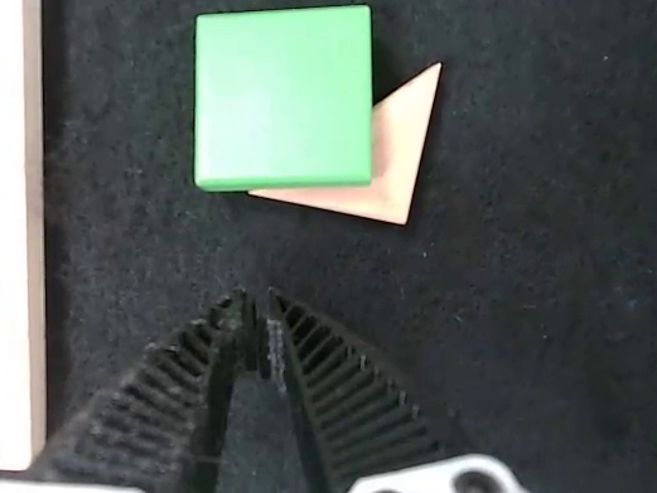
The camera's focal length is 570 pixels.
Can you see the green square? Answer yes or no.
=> yes
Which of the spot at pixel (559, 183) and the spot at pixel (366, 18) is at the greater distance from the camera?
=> the spot at pixel (559, 183)
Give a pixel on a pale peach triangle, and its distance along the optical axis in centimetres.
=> (401, 162), 12.1 centimeters
